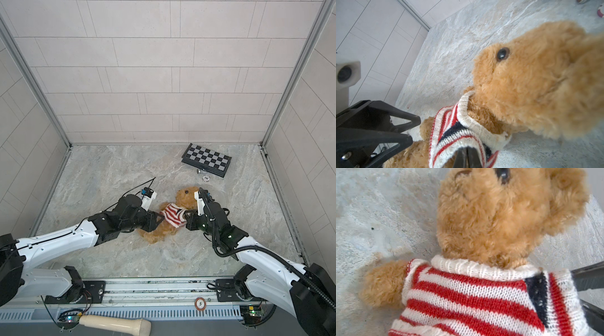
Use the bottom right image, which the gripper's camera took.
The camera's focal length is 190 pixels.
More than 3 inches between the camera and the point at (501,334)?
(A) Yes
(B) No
(A)
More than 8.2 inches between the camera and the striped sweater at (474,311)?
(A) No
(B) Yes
(A)
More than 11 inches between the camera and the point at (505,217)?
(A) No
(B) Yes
(A)
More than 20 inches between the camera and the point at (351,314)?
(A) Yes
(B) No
(B)
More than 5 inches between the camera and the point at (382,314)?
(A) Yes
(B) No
(A)
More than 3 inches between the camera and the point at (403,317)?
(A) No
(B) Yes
(B)
